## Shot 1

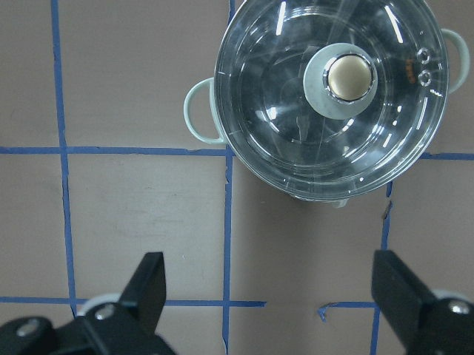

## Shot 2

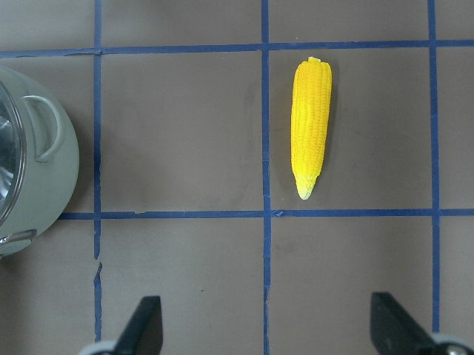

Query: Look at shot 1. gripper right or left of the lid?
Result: left
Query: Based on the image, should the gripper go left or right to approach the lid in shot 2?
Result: left
